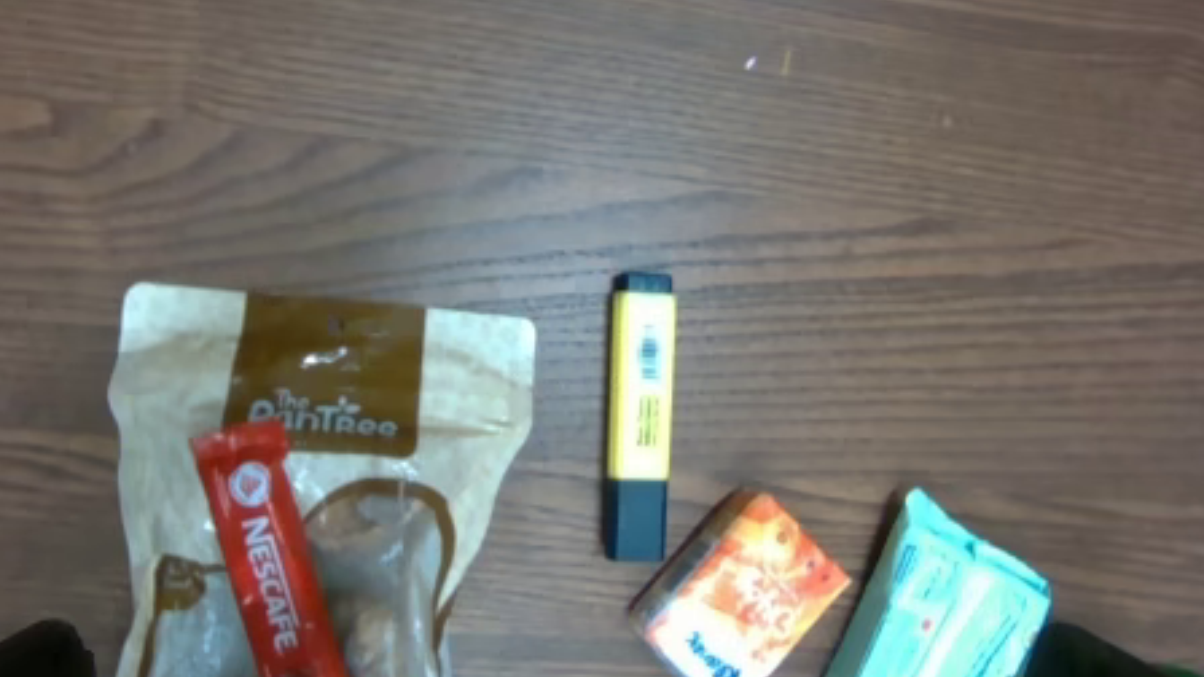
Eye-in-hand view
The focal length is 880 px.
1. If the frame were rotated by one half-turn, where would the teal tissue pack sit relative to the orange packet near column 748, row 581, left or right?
left
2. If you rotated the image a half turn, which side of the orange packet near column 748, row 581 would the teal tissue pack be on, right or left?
left
